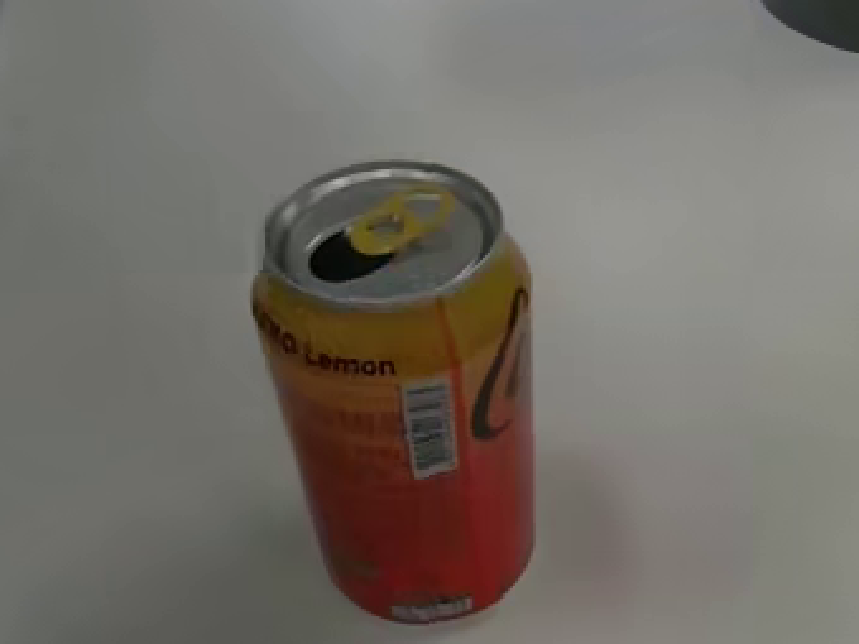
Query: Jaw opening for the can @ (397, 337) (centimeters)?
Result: 6.0 centimeters
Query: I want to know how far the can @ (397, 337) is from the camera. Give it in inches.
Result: 8.3 inches
